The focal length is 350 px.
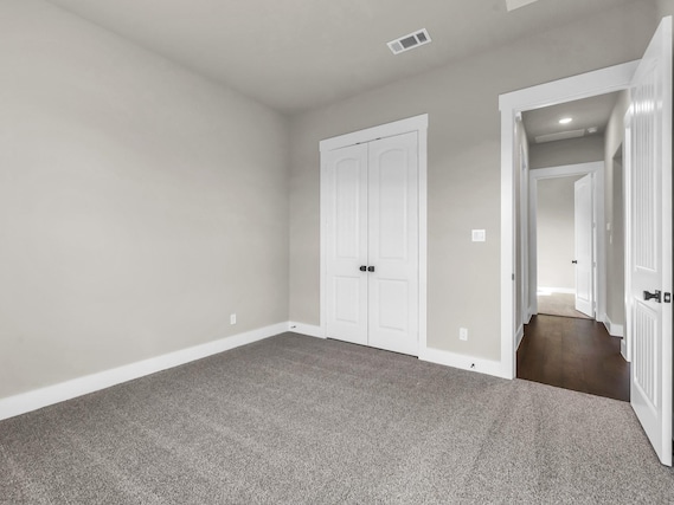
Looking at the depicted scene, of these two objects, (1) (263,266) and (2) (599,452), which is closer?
(2) (599,452)

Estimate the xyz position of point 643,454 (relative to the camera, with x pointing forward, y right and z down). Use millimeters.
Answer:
(1952, 1661, 1101)

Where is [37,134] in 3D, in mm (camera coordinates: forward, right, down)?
(2369, -2140, -845)

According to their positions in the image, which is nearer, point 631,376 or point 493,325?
point 631,376

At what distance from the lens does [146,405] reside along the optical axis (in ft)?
8.02

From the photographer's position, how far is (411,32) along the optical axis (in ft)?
9.44

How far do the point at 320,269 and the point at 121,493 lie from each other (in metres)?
3.06

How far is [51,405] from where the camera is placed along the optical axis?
241cm

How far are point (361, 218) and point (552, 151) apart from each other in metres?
3.90

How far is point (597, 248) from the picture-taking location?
541cm

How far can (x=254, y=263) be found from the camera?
13.6ft

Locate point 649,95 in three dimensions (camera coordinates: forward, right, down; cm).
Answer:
(208, 180, -91)

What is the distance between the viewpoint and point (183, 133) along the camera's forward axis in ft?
10.9

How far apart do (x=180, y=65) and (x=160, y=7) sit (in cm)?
84

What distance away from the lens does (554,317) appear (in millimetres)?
5926

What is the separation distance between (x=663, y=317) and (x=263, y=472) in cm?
220

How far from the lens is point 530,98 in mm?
2972

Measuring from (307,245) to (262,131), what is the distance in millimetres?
1525

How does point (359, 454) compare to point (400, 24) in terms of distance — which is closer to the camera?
point (359, 454)

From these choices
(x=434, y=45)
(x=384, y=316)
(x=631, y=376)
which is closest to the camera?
(x=631, y=376)

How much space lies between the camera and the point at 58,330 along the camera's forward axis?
2.48 m

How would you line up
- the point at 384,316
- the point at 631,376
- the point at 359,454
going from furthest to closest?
the point at 384,316 > the point at 631,376 > the point at 359,454

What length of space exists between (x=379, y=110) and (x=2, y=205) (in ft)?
11.1
